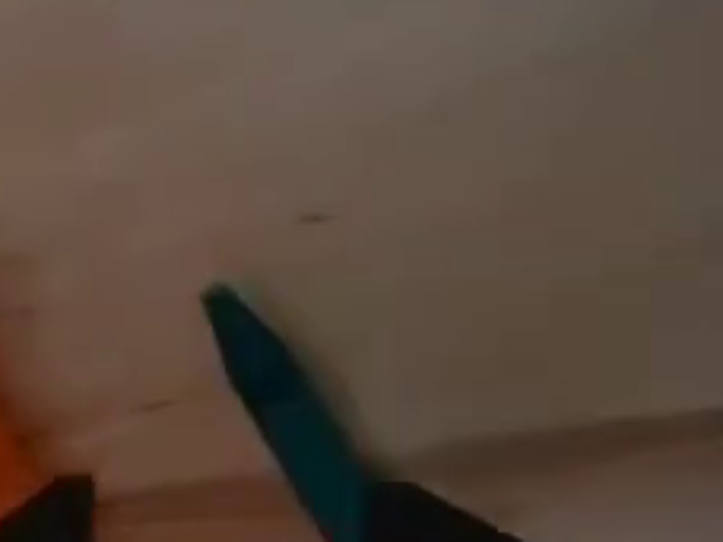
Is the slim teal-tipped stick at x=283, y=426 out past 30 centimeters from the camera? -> nope
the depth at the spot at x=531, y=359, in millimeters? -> 117
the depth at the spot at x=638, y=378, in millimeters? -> 115
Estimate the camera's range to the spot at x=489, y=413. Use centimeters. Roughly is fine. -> 12
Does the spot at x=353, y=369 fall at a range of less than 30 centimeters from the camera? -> yep
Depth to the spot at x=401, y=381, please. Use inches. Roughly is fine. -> 5
